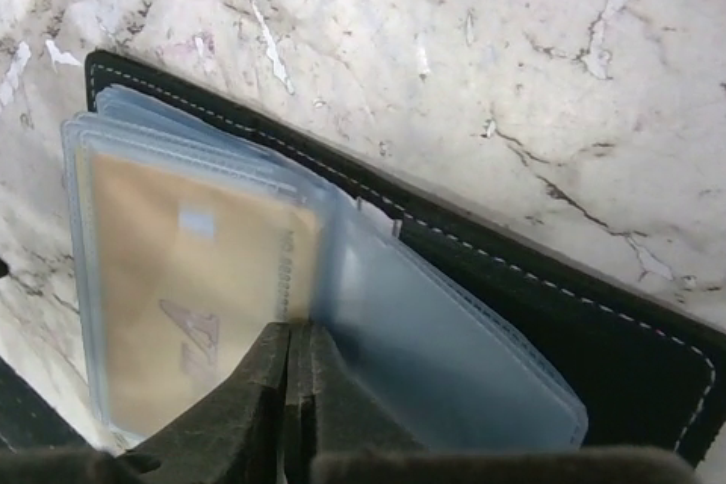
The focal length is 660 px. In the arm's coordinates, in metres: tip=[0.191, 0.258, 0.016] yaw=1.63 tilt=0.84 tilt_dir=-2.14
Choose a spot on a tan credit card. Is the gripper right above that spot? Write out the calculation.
Tan credit card: pixel (207, 247)
Spot straight below the gripper: (318, 323)
Error right in the image ≈ -0.020 m
Error up in the image ≈ 0.018 m
Image right, in the arm's axes = (cos(yaw), sin(yaw)) = (cos(1.63), sin(1.63)) = (-0.059, 0.998)
Image up, in the arm's axes = (-sin(yaw), cos(yaw)) = (-0.998, -0.059)
Move = error right * image right + error up * image up = -0.020 * (-0.059, 0.998) + 0.018 * (-0.998, -0.059) = (-0.017, -0.021) m
Target = tip + move = (0.191, 0.258) + (-0.017, -0.021) = (0.174, 0.237) m
Distance to move = sqrt((-0.017)^2 + (-0.021)^2) = 0.027 m
Lined up (within 0.02 m)? 0.027 >= 0.02, so no
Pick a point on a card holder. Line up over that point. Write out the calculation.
Card holder: pixel (654, 368)
Spot straight below the gripper: (318, 323)
Error right in the image ≈ 0.072 m
Error up in the image ≈ 0.022 m (measured parallel to the ground, though from here the point appears below the landing spot)
Image right, in the arm's axes = (cos(yaw), sin(yaw)) = (cos(1.63), sin(1.63)) = (-0.059, 0.998)
Image up, in the arm's axes = (-sin(yaw), cos(yaw)) = (-0.998, -0.059)
Move = error right * image right + error up * image up = 0.072 * (-0.059, 0.998) + 0.022 * (-0.998, -0.059) = (-0.026, 0.071) m
Target = tip + move = (0.191, 0.258) + (-0.026, 0.071) = (0.165, 0.329) m
Distance to move = sqrt((-0.026)^2 + 0.071^2) = 0.076 m
Lined up before moving (within 0.02 m)? 0.076 >= 0.02, so no
